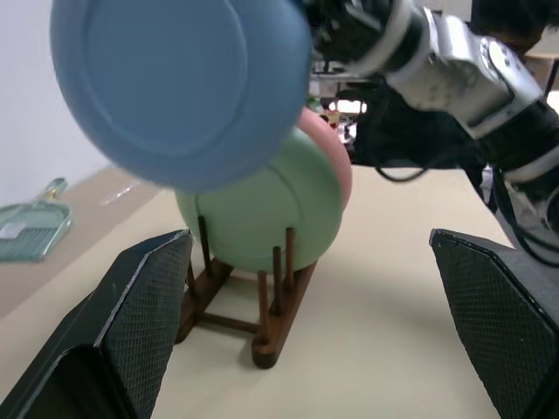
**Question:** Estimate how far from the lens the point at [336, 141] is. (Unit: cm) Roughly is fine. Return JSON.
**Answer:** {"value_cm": 38}

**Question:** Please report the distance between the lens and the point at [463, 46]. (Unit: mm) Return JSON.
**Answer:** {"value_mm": 245}

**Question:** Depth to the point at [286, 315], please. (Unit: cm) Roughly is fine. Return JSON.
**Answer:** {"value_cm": 34}

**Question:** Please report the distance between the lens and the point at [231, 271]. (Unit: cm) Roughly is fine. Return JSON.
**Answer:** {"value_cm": 42}

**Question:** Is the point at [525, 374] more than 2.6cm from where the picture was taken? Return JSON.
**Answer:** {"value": true}

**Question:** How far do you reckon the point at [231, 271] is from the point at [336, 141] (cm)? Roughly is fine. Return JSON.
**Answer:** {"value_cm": 20}

